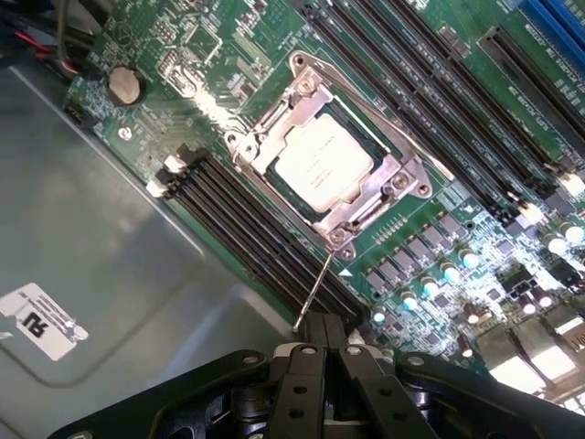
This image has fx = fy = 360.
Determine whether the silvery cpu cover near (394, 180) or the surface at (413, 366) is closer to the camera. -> surface at (413, 366)
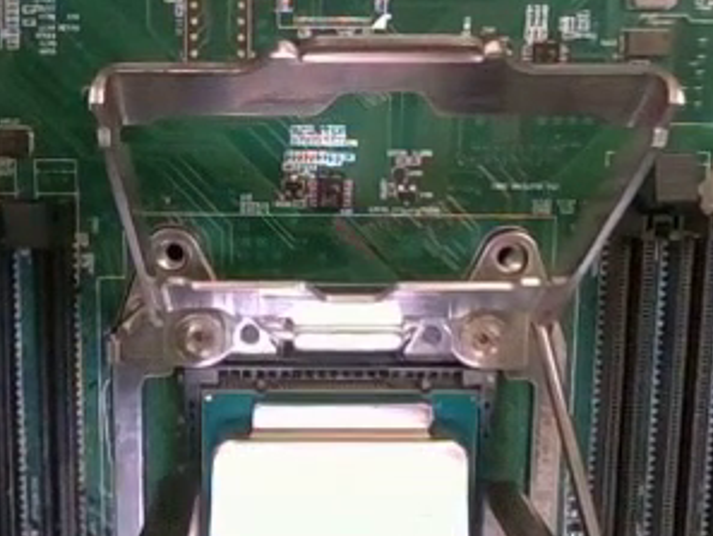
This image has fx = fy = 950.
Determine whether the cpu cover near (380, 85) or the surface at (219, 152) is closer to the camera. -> cpu cover near (380, 85)
